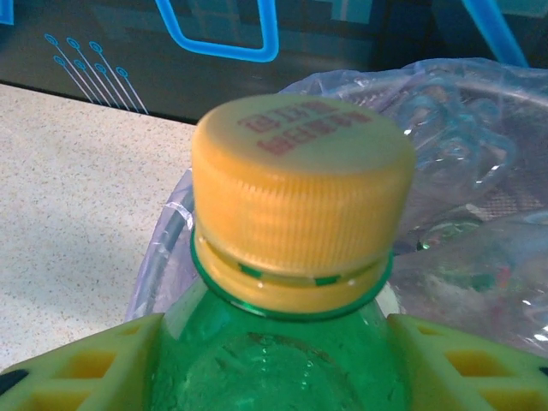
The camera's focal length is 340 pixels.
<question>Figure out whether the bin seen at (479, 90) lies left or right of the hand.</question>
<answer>Right.</answer>
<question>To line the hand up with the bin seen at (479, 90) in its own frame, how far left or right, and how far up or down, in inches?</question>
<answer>Right by 4.0 inches and up by 2.0 inches.</answer>
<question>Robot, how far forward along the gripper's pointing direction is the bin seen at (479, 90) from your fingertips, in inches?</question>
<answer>Approx. 4.3 inches.</answer>
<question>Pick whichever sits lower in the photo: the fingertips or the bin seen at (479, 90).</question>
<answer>The fingertips.</answer>
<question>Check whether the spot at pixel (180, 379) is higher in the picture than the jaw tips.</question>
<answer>No.</answer>
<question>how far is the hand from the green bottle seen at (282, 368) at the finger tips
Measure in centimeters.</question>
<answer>Approx. 2.1 centimeters.</answer>
